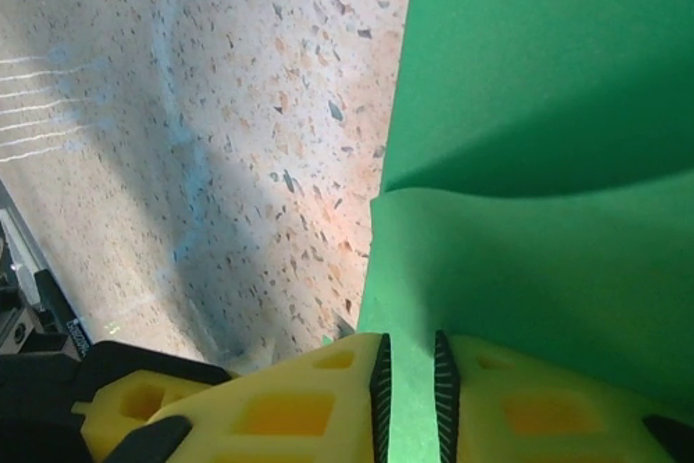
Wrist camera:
Is the green sheet at 622,95 left or right of the robot hand?
Right.
Which one, up or down in the camera frame, makes the tool point straight at the green sheet at 622,95?
Up.
